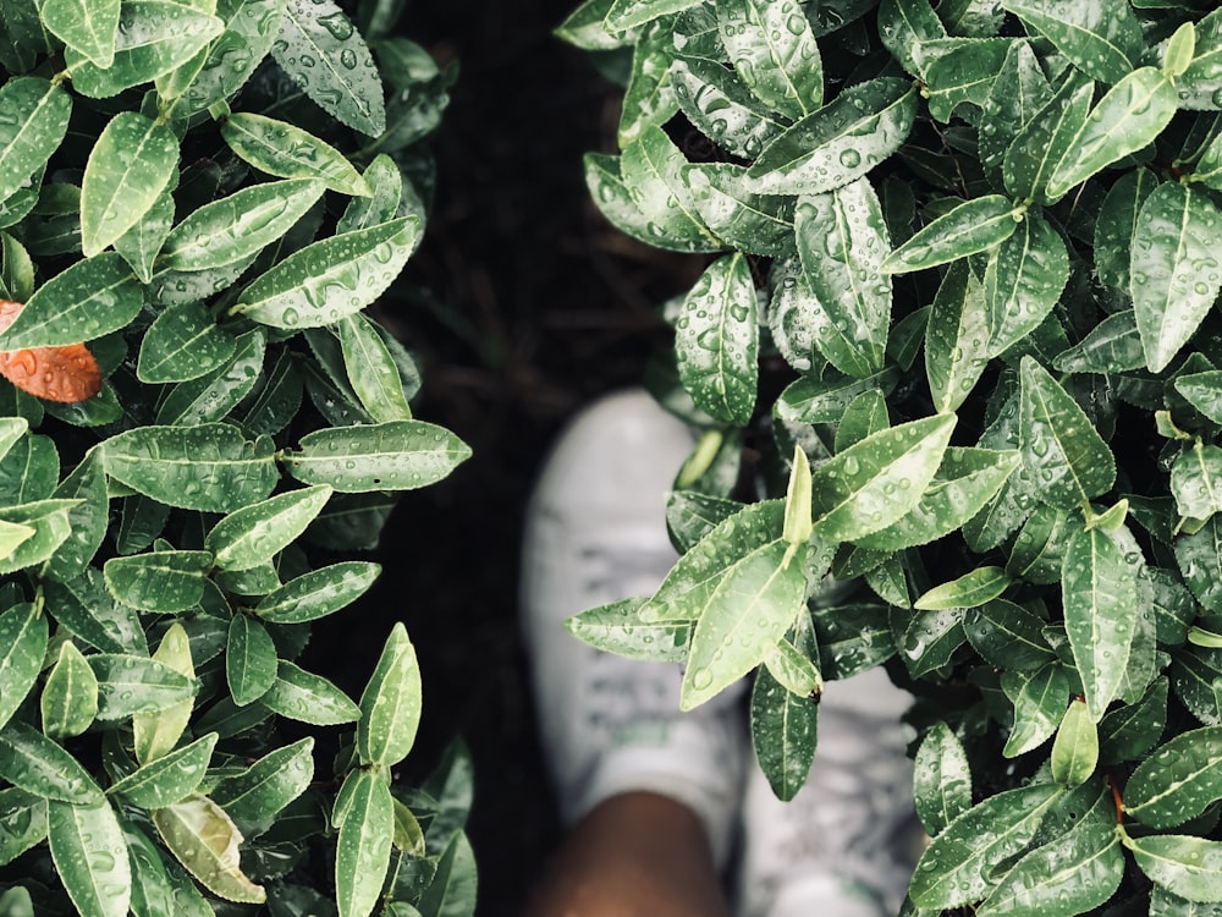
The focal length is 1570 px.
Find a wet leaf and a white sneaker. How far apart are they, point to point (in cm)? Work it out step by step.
Wet leaf: pixel (837, 139), depth: about 46.1 cm
White sneaker: pixel (606, 567), depth: about 84.9 cm
Gap in the image plane: about 16.8 cm
Depth gap = 84.9 - 46.1 = 38.8 cm
Straight-line distance = sqrt(gap in the image plane^2 + depth gap^2) = sqrt(16.8^2 + 38.8^2) = 42.3 cm
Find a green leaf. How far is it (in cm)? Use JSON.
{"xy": [1099, 614], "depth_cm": 44.9}
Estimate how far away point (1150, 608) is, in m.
0.473
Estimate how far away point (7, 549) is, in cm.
43.9
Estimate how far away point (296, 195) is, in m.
0.467
